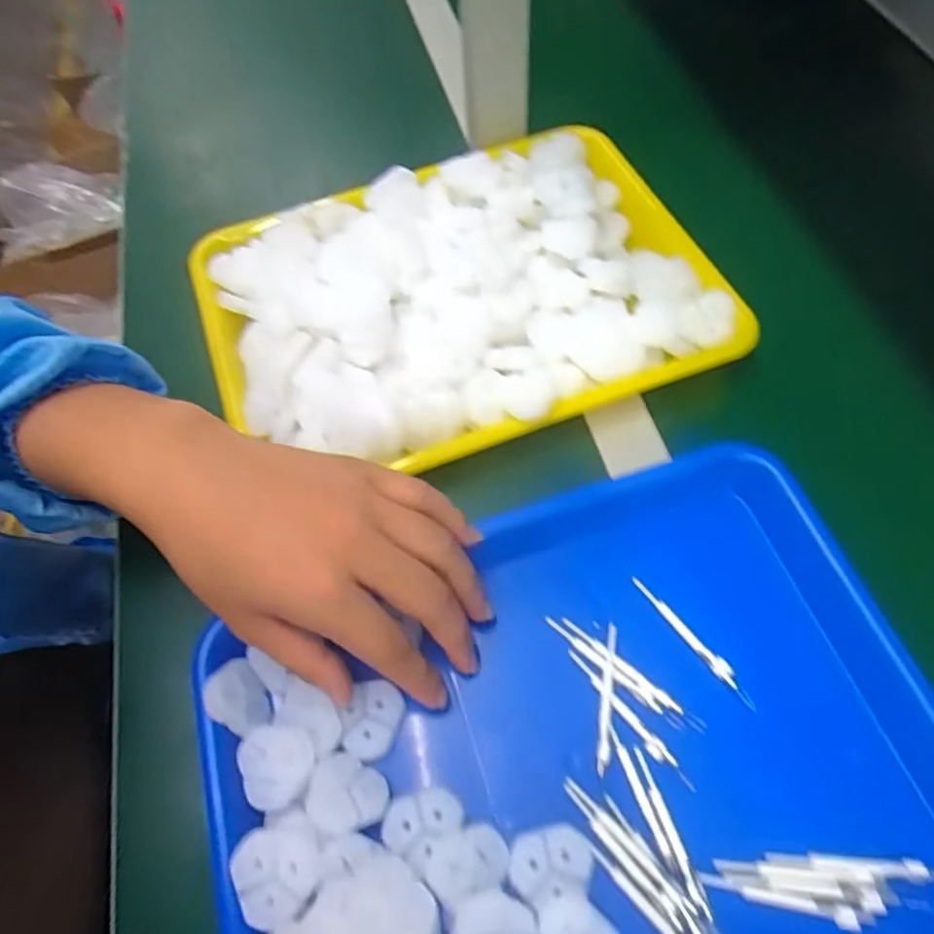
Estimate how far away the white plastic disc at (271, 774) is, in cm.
30.1
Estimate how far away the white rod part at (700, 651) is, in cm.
33.0
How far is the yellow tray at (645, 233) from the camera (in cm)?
42.7
